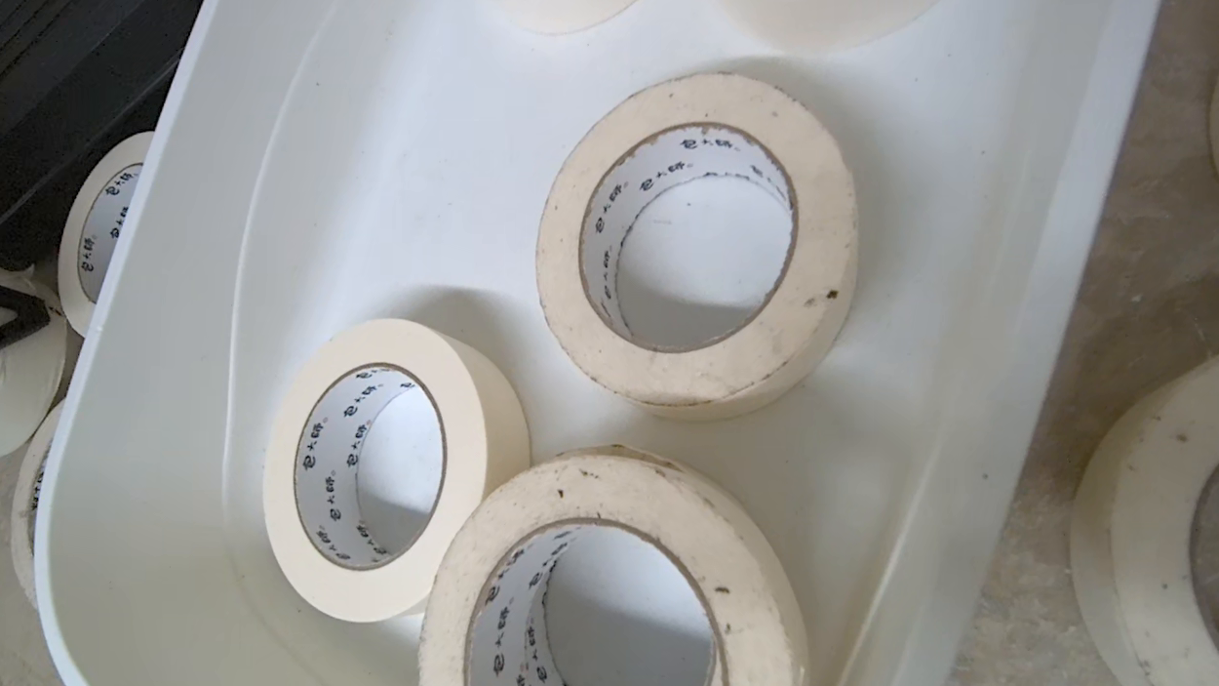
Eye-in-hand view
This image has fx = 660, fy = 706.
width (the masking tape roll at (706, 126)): 4.6in.
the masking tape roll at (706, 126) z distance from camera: 9.5in.
